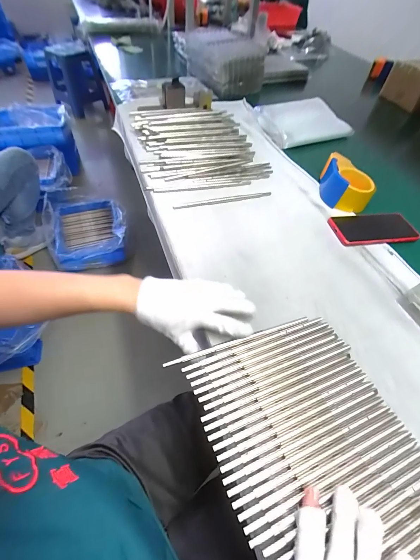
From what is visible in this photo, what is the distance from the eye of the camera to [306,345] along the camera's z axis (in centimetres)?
37.5

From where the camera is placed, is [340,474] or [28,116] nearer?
[340,474]

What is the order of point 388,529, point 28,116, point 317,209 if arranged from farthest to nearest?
point 28,116 > point 317,209 > point 388,529

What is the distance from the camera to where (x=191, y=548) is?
36.9cm

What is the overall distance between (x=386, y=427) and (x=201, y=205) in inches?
18.04

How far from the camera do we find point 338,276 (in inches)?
18.24

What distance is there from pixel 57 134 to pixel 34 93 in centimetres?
95.0

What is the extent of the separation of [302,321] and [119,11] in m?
1.767

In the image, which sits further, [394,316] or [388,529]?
[394,316]

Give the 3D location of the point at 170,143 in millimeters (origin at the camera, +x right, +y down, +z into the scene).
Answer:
(-94, -326, 655)

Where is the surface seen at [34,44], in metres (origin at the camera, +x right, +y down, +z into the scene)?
(-1.302, -1.752, 2.042)

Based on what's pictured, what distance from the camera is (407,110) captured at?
868 mm

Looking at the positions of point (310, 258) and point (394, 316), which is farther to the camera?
point (310, 258)

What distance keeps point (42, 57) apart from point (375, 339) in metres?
2.577

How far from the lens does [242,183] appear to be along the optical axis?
0.607 metres

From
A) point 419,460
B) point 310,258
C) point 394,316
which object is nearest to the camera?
point 419,460

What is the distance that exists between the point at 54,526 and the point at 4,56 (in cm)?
282.7

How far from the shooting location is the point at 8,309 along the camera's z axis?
318 mm

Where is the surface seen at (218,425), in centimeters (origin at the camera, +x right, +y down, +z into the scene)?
(0.9, 16.2, 30.6)

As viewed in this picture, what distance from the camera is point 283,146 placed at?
0.695 metres

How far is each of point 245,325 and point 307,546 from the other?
0.221 m

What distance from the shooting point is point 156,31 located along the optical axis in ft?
4.094

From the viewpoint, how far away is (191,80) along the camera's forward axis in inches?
34.96
